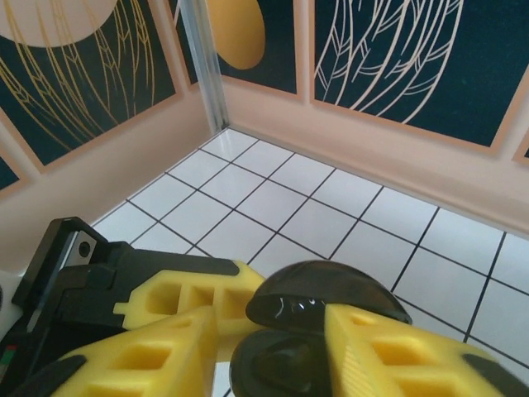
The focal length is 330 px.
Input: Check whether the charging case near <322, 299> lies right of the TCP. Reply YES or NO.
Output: YES.
